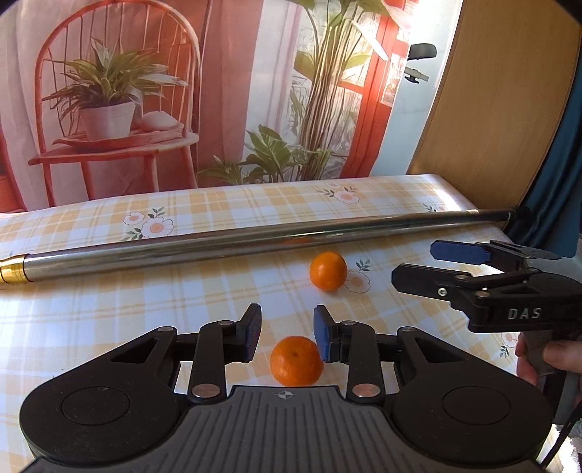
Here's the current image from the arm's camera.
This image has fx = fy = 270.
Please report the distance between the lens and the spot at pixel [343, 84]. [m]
0.568 metres.
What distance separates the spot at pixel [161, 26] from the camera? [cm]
36.9 centimetres.
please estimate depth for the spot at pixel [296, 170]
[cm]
71.0 centimetres.
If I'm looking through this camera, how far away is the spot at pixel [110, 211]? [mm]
301 millimetres.
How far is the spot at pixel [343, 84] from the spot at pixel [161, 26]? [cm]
43.9 centimetres.
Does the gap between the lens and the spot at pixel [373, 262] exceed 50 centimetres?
No.
